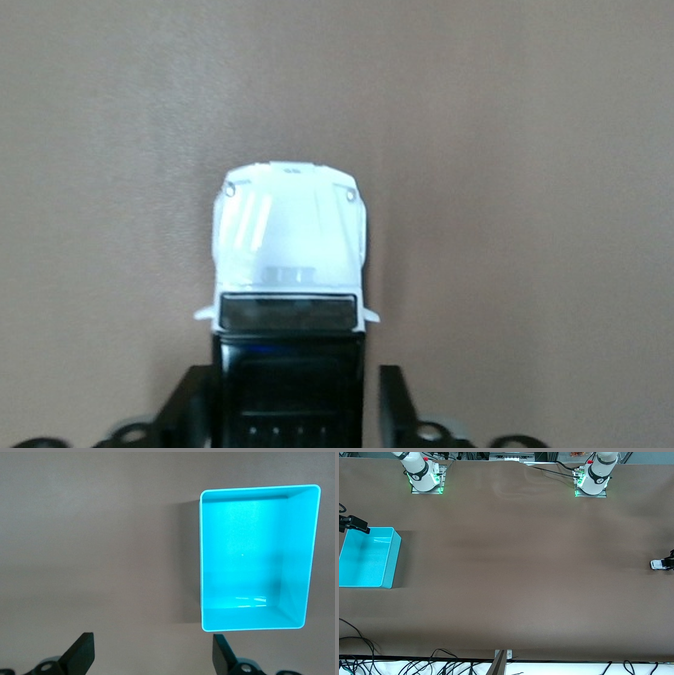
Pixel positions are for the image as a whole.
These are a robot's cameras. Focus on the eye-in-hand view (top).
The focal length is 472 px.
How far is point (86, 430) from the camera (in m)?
0.17
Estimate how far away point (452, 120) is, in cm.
18.1
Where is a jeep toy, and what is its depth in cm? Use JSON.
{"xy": [287, 314], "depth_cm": 13.8}
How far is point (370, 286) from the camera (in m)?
0.18
